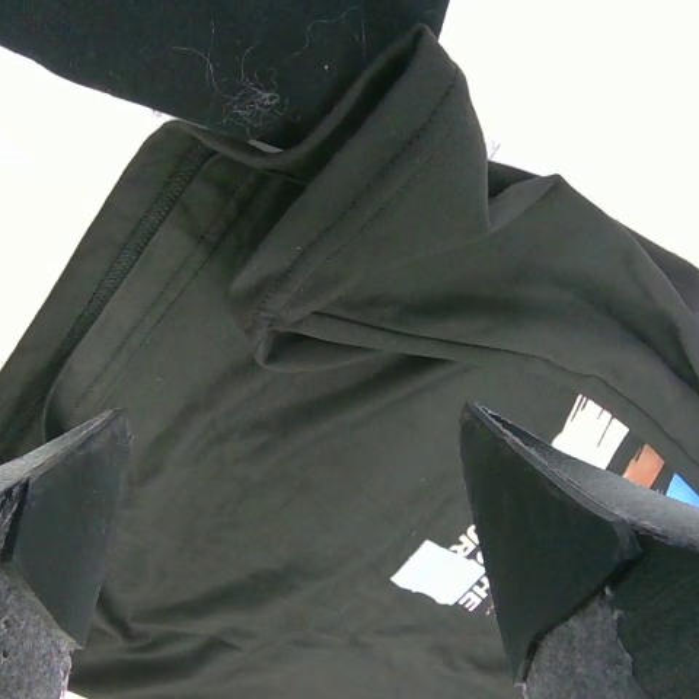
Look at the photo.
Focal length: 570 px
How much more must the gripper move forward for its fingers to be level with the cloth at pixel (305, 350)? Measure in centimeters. The axial distance from the jaws to the cloth at pixel (305, 350) is 6.0cm.
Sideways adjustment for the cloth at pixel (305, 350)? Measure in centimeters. The lateral move that lines the hand up with the cloth at pixel (305, 350) is 0.4cm right.
